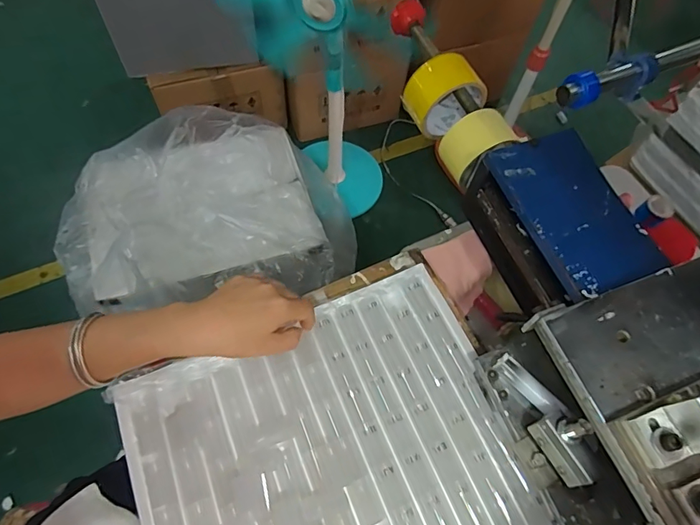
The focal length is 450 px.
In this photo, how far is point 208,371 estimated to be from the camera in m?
0.45

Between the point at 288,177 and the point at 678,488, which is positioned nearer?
the point at 678,488

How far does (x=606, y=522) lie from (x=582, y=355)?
0.531 ft

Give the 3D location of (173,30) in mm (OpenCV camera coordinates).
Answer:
(-451, -592, 1158)

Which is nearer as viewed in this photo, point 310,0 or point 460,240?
point 460,240

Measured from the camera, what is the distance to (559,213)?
16.06 inches

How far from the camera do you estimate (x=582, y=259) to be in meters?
0.39

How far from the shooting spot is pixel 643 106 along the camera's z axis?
324 mm

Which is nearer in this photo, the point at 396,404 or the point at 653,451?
the point at 653,451

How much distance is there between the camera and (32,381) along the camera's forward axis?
0.35 m

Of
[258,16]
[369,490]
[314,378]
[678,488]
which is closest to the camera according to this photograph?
[678,488]

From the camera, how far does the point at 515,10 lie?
1.21 meters

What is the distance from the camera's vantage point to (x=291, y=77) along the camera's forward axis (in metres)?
1.21

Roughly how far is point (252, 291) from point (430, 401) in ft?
0.65

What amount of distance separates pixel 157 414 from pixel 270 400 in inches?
4.27

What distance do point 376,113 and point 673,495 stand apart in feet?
4.18

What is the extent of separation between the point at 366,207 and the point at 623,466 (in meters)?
1.05

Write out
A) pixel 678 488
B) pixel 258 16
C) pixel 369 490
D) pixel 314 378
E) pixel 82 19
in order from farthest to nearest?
pixel 82 19 > pixel 258 16 > pixel 314 378 > pixel 369 490 > pixel 678 488

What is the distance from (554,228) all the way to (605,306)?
8.4 cm

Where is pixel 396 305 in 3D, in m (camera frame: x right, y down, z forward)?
(0.049, 0.045, 0.480)

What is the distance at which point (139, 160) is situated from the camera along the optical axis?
78.7cm

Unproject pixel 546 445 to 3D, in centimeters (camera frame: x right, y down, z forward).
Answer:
(16.5, 15.3, 38.1)

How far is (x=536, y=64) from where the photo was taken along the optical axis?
1.11 metres
